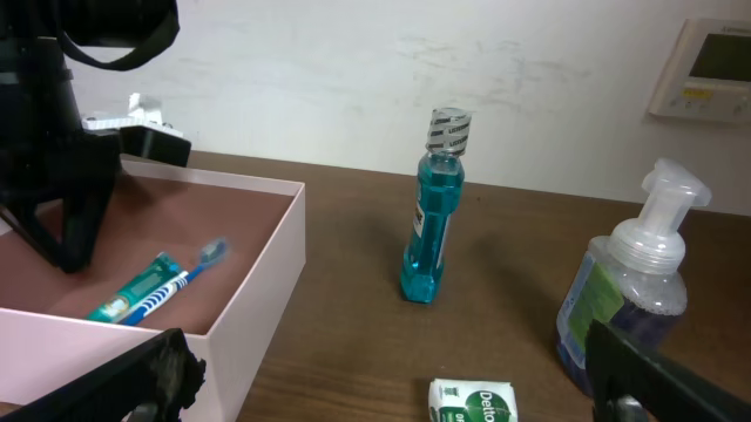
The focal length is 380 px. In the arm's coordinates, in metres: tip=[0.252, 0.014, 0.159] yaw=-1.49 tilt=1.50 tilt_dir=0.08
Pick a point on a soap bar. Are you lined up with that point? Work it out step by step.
Soap bar: at (462, 400)
Going straight down, the gripper lands: below the picture
Offset right in the picture ≈ 0.069 m
Offset up in the picture ≈ 0.088 m
Picture right, in the arm's axes = (cos(yaw), sin(yaw)) = (cos(-1.49), sin(-1.49)) = (0.081, -0.997)
Picture up, in the arm's axes = (-sin(yaw), cos(yaw)) = (0.997, 0.081)
Move = offset right · picture right + offset up · picture up = 0.069 · (0.081, -0.997) + 0.088 · (0.997, 0.081) = (0.093, -0.062) m
Goal = tip + move = (0.252, 0.014) + (0.093, -0.062) = (0.345, -0.048) m
Length of the move = √(0.093² + (-0.062)²) = 0.112 m
Lined up (within 0.02 m)? 0.112 ≥ 0.02, so no
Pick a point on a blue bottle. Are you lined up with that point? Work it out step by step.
Blue bottle: at (439, 169)
Going straight down, the gripper lands: below the picture
Offset right in the picture ≈ 0.054 m
Offset up in the picture ≈ 0.212 m
Picture right, in the arm's axes = (cos(yaw), sin(yaw)) = (cos(-1.49), sin(-1.49)) = (0.081, -0.997)
Picture up, in the arm's axes = (-sin(yaw), cos(yaw)) = (0.997, 0.081)
Move = offset right · picture right + offset up · picture up = 0.054 · (0.081, -0.997) + 0.212 · (0.997, 0.081) = (0.216, -0.037) m
Goal = tip + move = (0.252, 0.014) + (0.216, -0.037) = (0.468, -0.023) m
Length of the move = √(0.216² + (-0.037)²) = 0.219 m
Lined up (within 0.02 m)? 0.219 ≥ 0.02, so no
